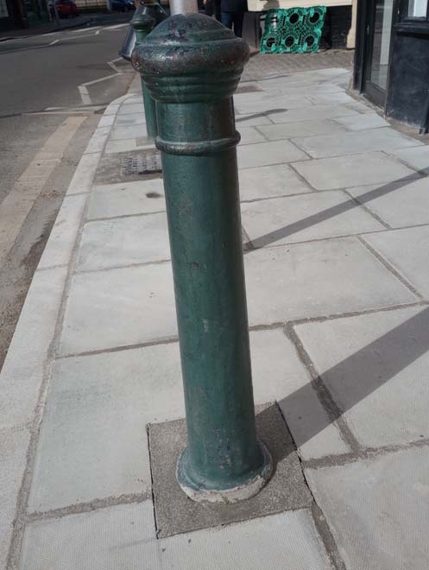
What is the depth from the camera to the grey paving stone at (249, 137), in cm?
678.1
